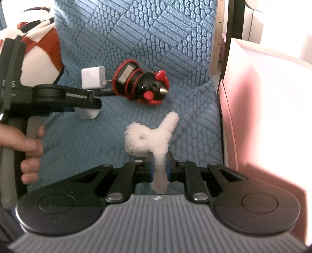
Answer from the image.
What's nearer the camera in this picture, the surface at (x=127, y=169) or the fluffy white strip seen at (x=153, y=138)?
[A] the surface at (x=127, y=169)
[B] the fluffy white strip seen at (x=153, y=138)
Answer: A
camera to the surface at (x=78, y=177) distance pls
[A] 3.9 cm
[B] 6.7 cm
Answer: B
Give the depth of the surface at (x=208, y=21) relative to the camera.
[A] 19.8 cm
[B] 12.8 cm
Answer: A
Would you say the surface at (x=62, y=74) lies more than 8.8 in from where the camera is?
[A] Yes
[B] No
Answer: A
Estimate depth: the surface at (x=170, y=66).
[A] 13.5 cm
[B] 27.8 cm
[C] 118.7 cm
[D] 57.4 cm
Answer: B
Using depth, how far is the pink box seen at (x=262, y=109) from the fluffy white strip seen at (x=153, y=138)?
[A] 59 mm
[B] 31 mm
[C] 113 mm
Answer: C
